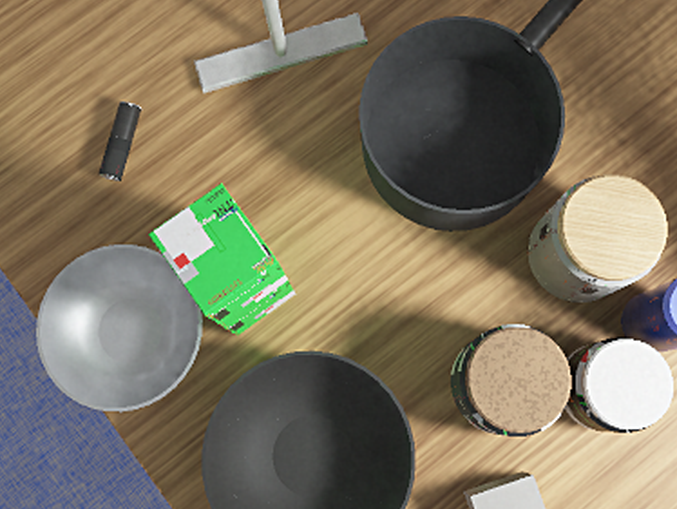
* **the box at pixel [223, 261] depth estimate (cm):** 71.3
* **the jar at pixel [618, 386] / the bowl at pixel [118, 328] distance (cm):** 42.7
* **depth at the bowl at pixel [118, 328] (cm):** 90.0
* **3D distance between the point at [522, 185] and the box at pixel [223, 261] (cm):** 32.4
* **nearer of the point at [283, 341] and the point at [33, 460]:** point at [283, 341]
